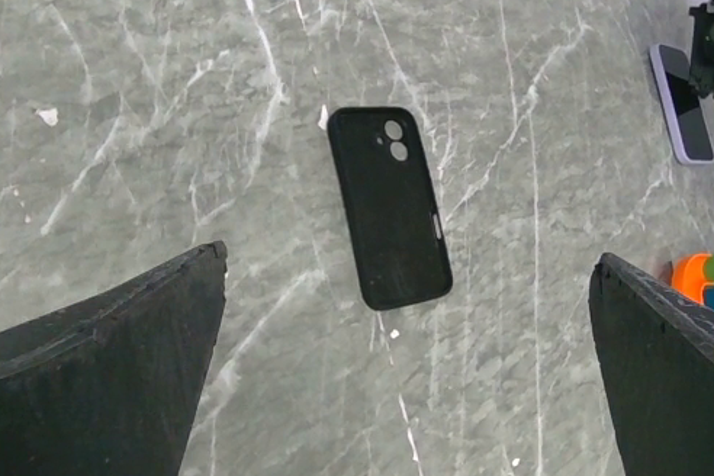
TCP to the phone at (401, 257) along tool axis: 17 centimetres
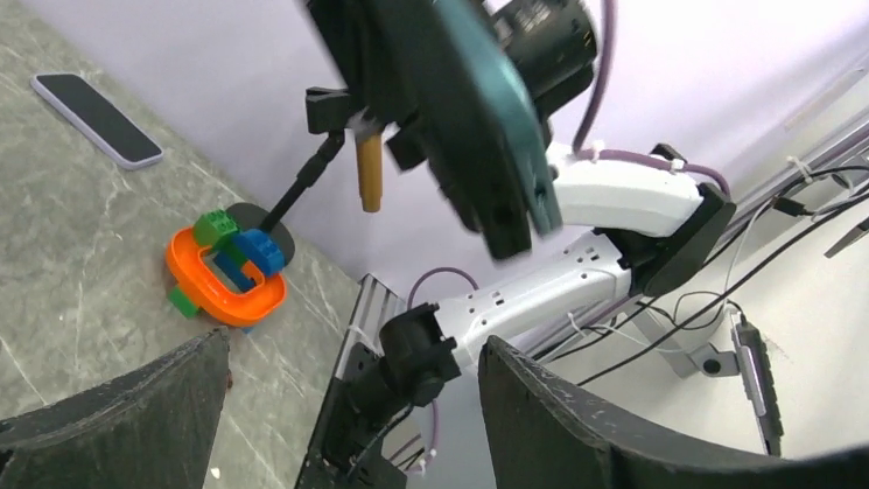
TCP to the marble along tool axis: 24 centimetres
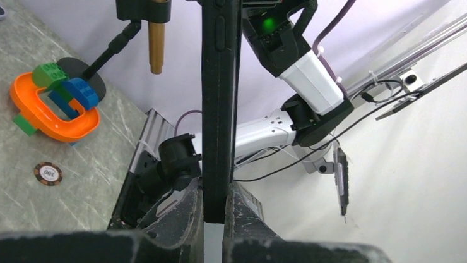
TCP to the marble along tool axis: 8 centimetres
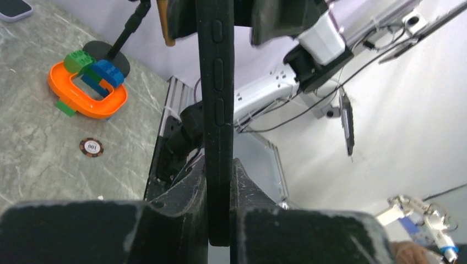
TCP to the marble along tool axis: 10 centimetres
